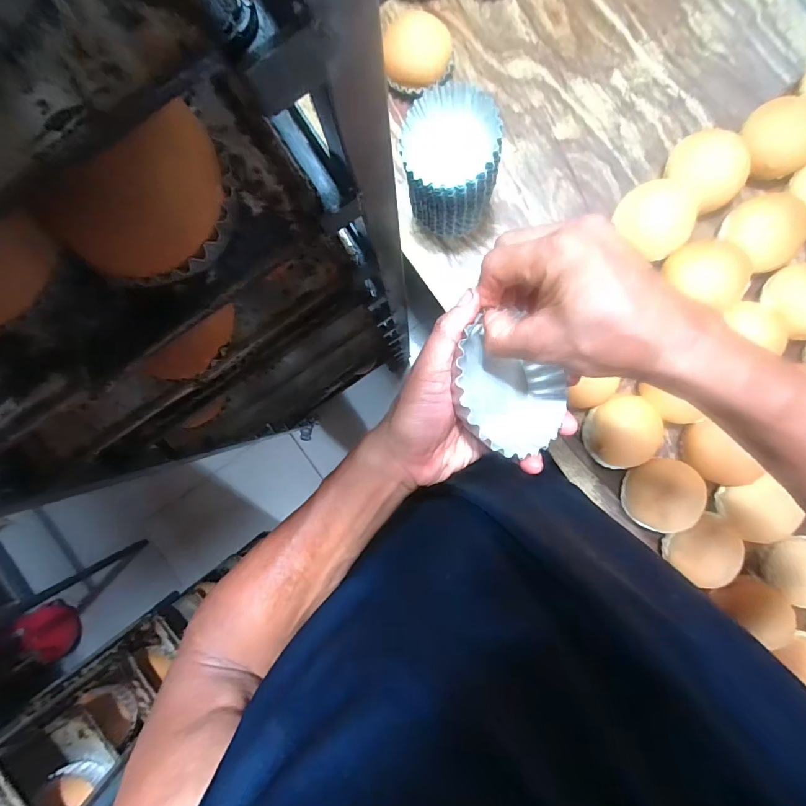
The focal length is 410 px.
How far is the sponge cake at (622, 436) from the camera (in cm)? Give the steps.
Endpoints: (581, 432), (665, 432)
Physical size ≈ 11.3 cm
Size in pixels = 665 - 581 = 84 px
Distance from the camera = focal length * physical size / size in pixels = 410 * 11.3 / 84 = 55.2 cm
